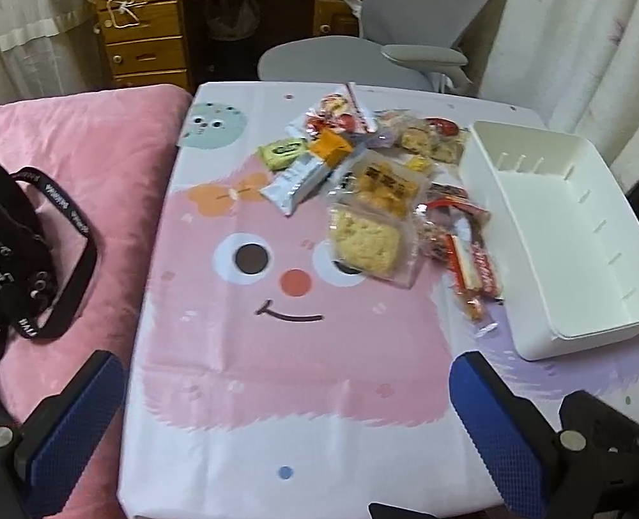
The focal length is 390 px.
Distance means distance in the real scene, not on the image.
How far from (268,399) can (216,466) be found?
0.084m

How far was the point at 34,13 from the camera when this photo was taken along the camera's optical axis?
3.071ft

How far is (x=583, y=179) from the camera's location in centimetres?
53.7

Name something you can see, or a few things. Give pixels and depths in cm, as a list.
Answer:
- table (285, 387): 37.1 cm

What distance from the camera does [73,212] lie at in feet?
1.974

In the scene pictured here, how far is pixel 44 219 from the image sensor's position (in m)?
0.610

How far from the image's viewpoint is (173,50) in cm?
129.9

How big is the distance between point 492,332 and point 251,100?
50.6 centimetres

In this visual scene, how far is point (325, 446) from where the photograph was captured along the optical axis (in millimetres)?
343

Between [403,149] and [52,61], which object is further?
[52,61]

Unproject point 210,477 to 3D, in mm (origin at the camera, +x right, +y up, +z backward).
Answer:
(-96, -204, -316)

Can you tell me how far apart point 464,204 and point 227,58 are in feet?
5.301

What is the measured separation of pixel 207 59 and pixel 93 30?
0.566m

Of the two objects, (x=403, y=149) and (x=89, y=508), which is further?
(x=403, y=149)

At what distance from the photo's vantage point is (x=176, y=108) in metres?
0.794

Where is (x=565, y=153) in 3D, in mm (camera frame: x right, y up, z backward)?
(411, 169, -542)

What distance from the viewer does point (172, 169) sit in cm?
73.4

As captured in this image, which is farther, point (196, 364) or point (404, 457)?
point (196, 364)
